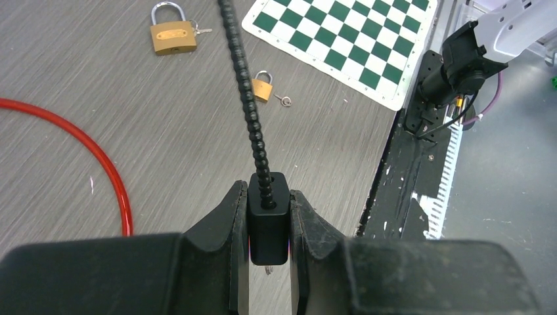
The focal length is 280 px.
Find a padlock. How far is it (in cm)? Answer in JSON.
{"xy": [173, 34], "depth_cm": 46.6}
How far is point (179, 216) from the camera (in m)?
0.400
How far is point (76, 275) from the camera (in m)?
0.031
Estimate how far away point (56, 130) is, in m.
0.401
